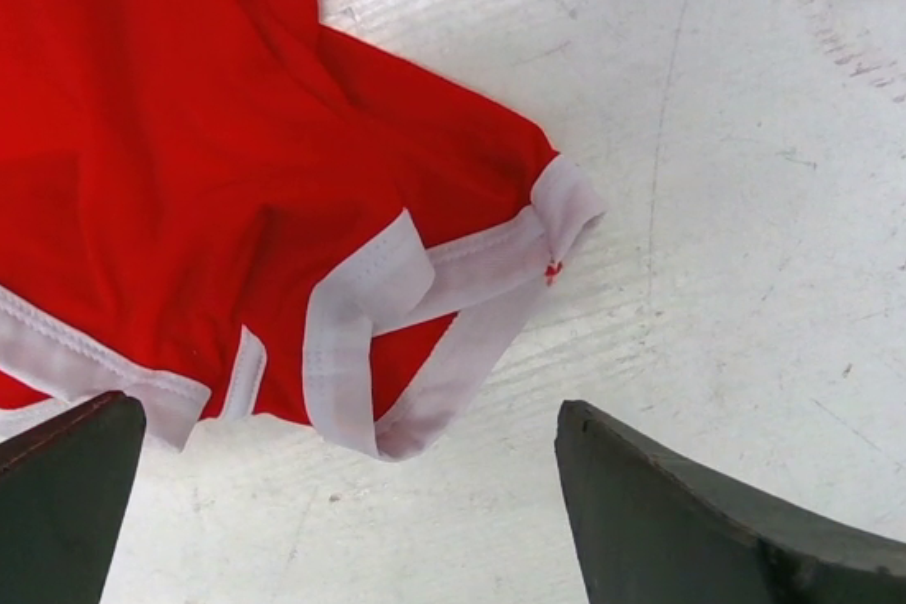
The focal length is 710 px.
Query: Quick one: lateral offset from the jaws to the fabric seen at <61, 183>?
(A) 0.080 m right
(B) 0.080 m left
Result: B
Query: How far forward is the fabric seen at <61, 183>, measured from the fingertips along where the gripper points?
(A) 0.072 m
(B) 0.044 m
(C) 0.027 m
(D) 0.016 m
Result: A
